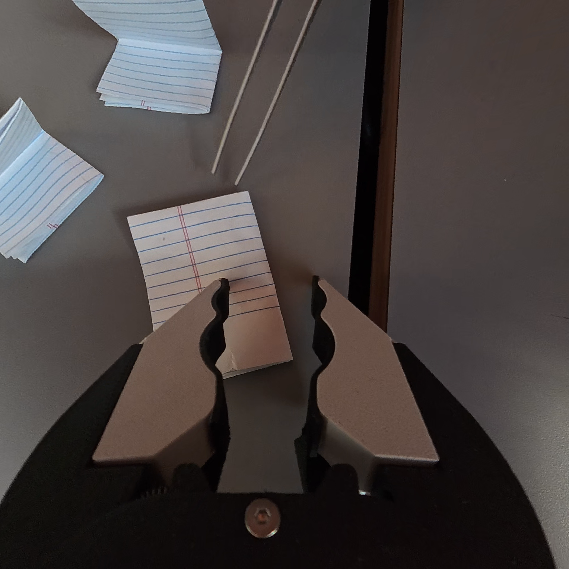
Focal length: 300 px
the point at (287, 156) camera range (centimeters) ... 17.7
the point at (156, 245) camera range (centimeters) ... 16.0
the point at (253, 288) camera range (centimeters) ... 15.5
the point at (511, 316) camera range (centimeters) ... 15.6
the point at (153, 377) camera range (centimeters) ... 7.8
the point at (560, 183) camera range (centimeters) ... 17.8
